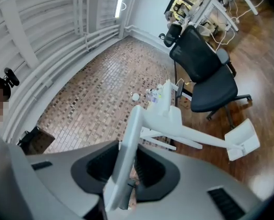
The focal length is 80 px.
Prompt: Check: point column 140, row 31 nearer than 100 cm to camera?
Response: No

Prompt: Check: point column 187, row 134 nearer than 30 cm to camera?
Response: Yes

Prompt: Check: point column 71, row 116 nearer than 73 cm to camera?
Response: No

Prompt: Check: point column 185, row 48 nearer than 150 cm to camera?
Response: Yes

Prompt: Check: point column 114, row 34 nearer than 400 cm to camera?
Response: Yes

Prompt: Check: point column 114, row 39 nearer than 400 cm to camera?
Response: Yes

